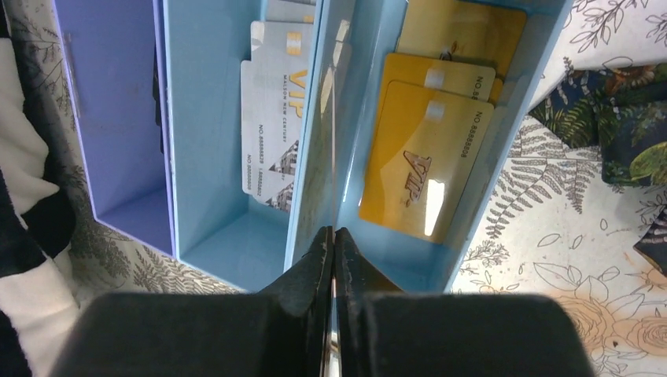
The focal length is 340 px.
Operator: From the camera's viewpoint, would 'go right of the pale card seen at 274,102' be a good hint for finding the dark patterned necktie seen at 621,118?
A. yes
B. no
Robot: A
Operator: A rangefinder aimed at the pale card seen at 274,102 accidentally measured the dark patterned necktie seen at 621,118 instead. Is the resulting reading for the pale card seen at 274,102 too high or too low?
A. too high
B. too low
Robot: B
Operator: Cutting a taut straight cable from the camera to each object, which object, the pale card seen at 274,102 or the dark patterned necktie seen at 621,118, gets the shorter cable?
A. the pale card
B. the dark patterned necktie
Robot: B
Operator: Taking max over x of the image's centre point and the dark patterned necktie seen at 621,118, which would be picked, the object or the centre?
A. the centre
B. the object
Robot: B
